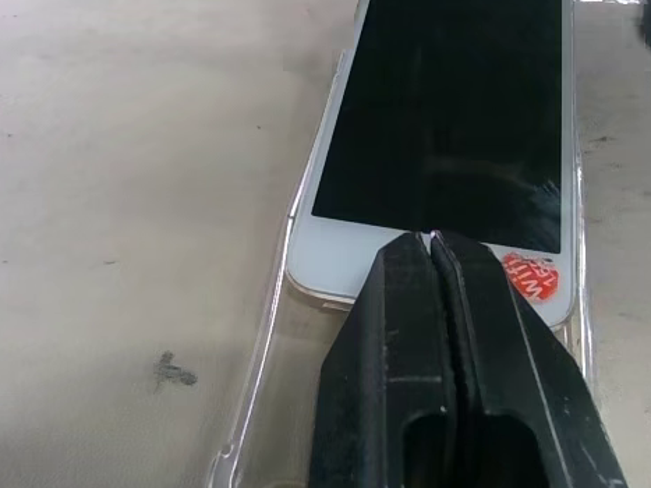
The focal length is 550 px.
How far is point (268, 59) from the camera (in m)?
0.143
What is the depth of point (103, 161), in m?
0.120
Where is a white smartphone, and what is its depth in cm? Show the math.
Pixel: (446, 133)
Edges: (327, 109), (573, 134)
Span in pixels = √((573 − 327)² + (134 − 109)²) = 247 px
Physical span ≈ 5.5 cm
Depth = focal length × physical span / span in pixels = 550 × 5.5 / 247 = 12.2 cm
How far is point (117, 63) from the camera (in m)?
0.139
